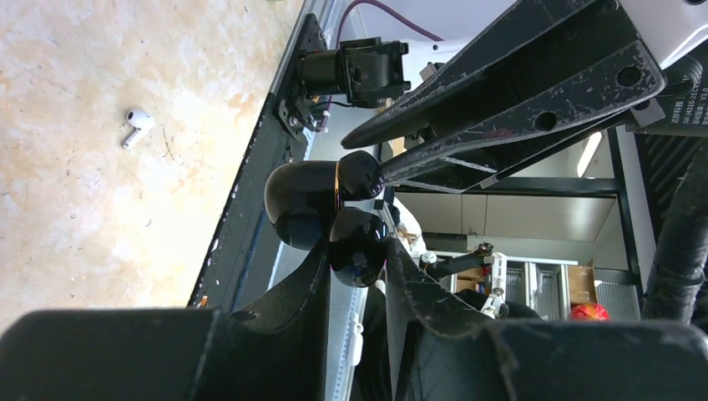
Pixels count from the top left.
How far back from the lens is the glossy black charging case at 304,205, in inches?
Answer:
5.2
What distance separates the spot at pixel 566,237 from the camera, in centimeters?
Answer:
420.6
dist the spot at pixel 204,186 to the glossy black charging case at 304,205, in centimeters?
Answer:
25.9
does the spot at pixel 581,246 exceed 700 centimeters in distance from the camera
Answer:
No.
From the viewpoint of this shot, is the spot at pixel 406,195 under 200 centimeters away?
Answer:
No.
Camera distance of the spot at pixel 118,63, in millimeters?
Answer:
261
